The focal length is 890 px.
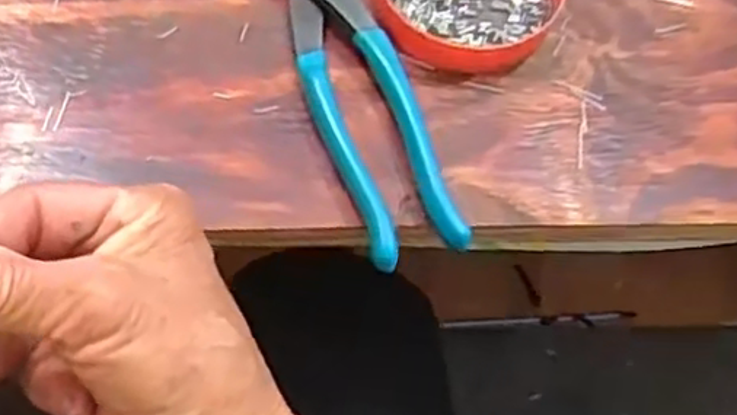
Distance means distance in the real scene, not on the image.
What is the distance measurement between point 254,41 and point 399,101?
7.0 centimetres

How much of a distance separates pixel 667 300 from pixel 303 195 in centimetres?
98.4

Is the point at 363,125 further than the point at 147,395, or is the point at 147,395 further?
the point at 363,125

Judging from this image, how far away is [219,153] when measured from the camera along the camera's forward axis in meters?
0.36

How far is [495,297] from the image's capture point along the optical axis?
4.025ft

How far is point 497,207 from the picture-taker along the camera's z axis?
0.36m

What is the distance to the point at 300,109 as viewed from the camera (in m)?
0.37

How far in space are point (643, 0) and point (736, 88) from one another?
0.06 metres

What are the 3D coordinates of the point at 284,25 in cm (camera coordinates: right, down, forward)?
(-3.7, -7.8, 39.0)

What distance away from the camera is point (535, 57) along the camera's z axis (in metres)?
0.40

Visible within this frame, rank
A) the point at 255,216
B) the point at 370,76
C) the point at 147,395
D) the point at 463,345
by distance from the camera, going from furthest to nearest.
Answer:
the point at 463,345 > the point at 370,76 > the point at 255,216 > the point at 147,395

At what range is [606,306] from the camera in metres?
1.23

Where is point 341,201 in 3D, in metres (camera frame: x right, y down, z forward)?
(-0.011, -0.002, 0.353)

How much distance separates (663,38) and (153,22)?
0.732 ft

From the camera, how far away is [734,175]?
0.39 metres

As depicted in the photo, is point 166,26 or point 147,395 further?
point 166,26

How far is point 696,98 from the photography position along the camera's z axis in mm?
403

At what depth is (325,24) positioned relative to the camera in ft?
1.28

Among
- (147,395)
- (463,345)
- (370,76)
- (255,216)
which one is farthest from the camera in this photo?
(463,345)

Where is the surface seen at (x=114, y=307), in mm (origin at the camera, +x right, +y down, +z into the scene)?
(-68, 27, 230)

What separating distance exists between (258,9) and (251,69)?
3.2 cm

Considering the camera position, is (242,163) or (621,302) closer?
(242,163)

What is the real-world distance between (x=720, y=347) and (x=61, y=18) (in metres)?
1.08
